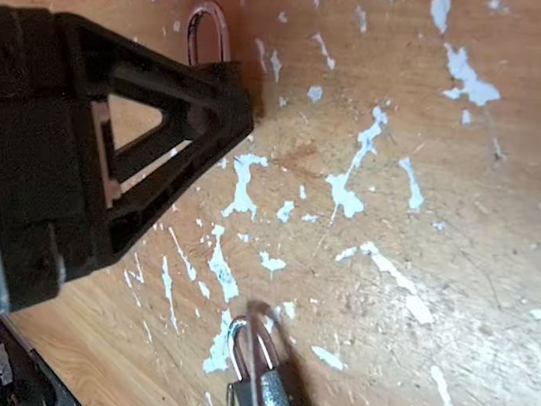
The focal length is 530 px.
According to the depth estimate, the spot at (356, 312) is 185 millimeters from the camera.
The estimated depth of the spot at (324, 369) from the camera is 200 millimeters.
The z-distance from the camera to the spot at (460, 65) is 146 millimeters.
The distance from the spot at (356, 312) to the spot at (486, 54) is 90 millimeters.
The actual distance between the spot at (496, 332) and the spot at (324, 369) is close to 71 millimeters.
